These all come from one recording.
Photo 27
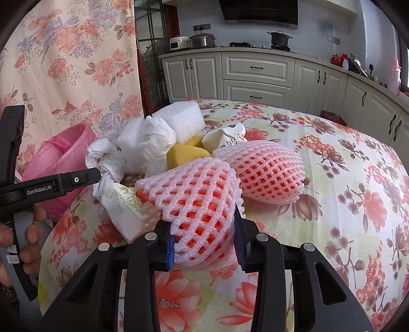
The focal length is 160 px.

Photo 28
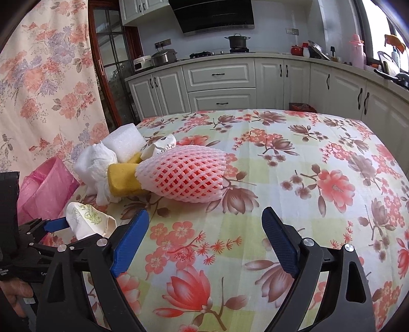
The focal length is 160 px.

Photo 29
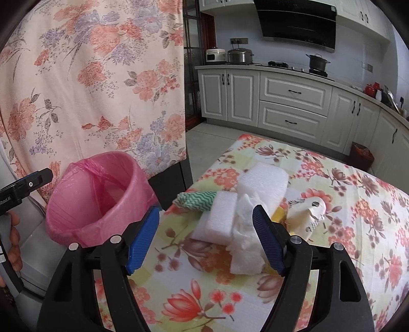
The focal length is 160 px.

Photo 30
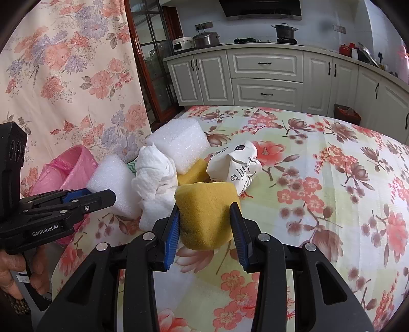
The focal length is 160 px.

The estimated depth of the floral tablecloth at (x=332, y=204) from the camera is 6 inches.
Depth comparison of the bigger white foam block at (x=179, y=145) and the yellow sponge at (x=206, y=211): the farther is the bigger white foam block.
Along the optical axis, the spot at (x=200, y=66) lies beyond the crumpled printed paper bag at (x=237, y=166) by 49 inches.
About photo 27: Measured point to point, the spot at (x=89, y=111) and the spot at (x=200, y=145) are 19 inches apart.
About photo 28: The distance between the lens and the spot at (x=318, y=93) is 40 inches.
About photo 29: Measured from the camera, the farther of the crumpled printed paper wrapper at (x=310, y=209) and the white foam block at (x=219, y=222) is the crumpled printed paper wrapper.
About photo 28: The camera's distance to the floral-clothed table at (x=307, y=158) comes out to 9 inches.
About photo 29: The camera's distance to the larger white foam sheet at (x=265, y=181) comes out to 8 inches.
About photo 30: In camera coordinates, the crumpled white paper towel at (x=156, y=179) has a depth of 6 inches.
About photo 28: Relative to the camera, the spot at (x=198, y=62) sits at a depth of 52 inches.
